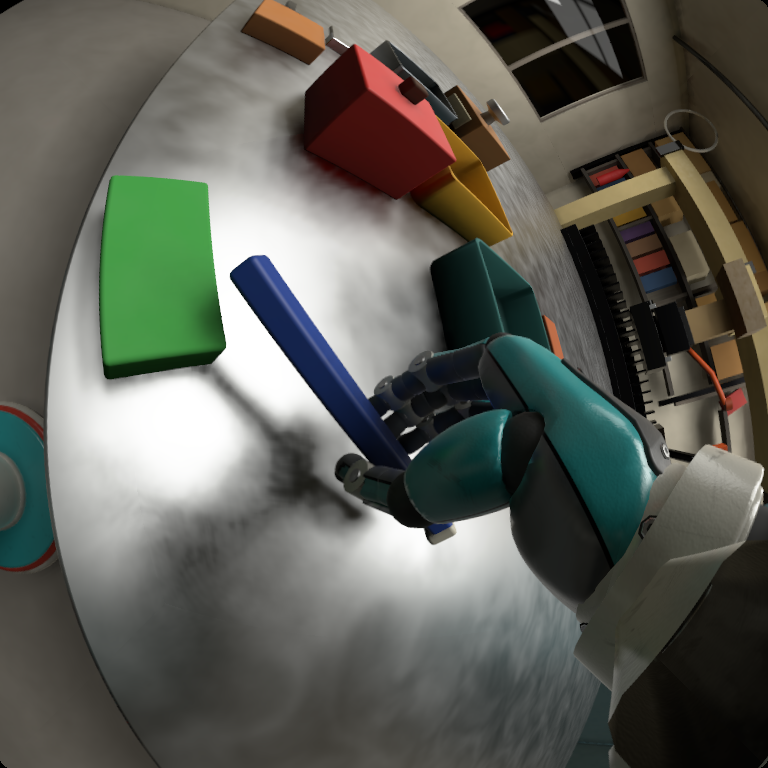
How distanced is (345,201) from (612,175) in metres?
4.31

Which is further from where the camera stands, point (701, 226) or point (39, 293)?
point (701, 226)

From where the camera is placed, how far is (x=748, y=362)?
4.772 ft

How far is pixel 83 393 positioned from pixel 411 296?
18.7 centimetres

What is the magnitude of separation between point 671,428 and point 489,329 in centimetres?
405.5

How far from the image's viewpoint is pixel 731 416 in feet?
6.86

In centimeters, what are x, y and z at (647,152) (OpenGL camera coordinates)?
(336.4, 295.6, -238.9)

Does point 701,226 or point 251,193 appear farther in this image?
point 701,226

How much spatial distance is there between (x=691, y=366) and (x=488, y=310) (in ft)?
13.44

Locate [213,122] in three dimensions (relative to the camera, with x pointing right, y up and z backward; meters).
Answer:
(-0.092, 0.142, -0.118)

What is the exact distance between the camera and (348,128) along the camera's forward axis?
153 mm

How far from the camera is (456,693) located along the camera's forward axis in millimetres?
146

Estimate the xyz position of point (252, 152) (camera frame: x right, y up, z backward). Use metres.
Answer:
(-0.071, 0.126, -0.135)

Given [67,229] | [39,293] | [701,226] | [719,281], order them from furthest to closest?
[701,226] → [719,281] → [67,229] → [39,293]

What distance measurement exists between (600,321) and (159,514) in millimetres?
2452

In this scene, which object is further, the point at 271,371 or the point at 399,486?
the point at 271,371

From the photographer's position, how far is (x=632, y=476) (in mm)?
37

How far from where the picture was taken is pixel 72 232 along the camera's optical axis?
59.2 centimetres

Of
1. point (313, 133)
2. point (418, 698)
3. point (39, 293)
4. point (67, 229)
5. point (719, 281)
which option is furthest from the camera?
point (719, 281)

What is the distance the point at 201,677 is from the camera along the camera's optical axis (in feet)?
0.21

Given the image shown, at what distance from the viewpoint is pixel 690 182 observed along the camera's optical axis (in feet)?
4.97

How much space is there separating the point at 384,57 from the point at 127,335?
487 mm

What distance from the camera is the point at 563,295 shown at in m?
0.83
